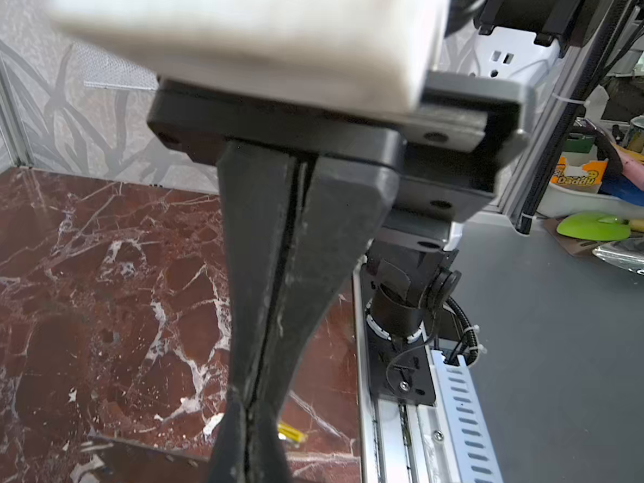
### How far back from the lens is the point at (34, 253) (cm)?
49.7 cm

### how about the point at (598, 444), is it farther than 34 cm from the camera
Yep

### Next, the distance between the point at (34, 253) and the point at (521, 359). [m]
0.694 m

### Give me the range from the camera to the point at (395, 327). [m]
0.483 m

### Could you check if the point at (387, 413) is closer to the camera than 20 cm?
Nope

